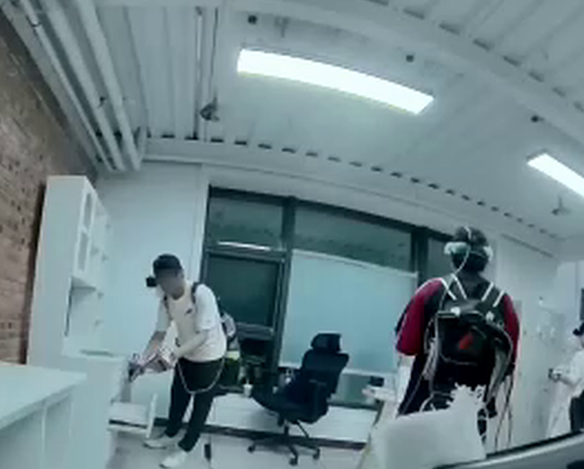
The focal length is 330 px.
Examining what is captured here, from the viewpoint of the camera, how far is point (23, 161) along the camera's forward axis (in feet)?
5.760

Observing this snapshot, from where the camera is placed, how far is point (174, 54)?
8.441ft

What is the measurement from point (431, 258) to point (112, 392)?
4497 millimetres

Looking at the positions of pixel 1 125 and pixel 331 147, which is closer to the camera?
pixel 1 125

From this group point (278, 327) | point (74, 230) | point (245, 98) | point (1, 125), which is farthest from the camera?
point (278, 327)

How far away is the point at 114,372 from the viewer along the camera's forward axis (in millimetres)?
1832

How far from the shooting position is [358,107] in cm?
343.7

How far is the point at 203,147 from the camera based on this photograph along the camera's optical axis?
386.1cm

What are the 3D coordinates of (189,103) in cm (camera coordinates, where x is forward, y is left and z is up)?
(320.5, 86.3, 126.6)

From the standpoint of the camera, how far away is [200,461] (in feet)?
7.519

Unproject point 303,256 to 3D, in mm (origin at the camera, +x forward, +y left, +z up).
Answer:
(4344, -135, -265)

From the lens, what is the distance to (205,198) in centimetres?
375.8

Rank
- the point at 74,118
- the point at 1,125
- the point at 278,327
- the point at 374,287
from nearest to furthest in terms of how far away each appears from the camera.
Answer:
the point at 1,125 < the point at 74,118 < the point at 278,327 < the point at 374,287

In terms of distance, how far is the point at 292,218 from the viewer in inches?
173.73

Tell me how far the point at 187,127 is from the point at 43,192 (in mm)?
1830

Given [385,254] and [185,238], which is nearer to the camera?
[185,238]

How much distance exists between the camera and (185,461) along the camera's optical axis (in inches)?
86.45

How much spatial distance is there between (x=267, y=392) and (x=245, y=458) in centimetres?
88.7

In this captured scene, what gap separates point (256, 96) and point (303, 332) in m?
2.568

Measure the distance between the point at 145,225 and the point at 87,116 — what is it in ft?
4.212

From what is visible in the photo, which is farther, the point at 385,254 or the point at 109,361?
the point at 385,254

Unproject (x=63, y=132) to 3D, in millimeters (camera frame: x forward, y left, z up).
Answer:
(2417, 1722, 970)

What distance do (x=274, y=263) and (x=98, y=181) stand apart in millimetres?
2226
